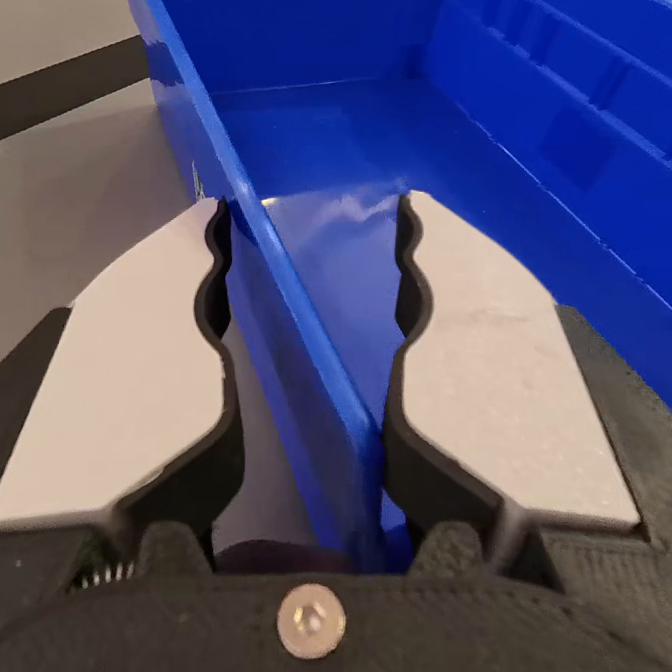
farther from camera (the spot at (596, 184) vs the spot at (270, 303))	the spot at (596, 184)
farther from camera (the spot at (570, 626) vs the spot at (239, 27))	the spot at (239, 27)
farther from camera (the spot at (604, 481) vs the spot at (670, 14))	the spot at (670, 14)
